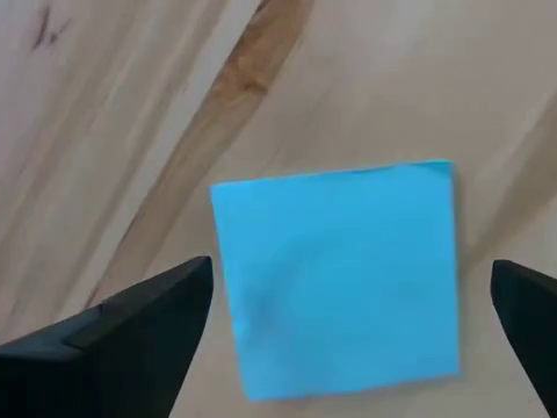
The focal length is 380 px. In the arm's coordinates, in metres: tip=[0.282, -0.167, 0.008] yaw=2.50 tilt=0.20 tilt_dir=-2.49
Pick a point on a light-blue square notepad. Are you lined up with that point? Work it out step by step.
Light-blue square notepad: at (341, 279)
Spot straight below the gripper: (353, 260)
Offset right in the image ~ -0.004 m
Offset up in the image ~ -0.007 m
Image right, in the arm's axes = (cos(yaw), sin(yaw)) = (cos(2.50), sin(2.50)) = (-0.801, 0.598)
Image up, in the arm's axes = (-sin(yaw), cos(yaw)) = (-0.598, -0.801)
Move = offset right * image right + offset up * image up = -0.004 * (-0.801, 0.598) + (-0.007) * (-0.598, -0.801) = (0.007, 0.003) m
New position = tip + move = (0.282, -0.167) + (0.007, 0.003) = (0.289, -0.164) m
Length of the move = sqrt(0.007**2 + 0.003**2) = 0.008 m
Lined up (within 0.02 m)? 0.008 < 0.02, so yes
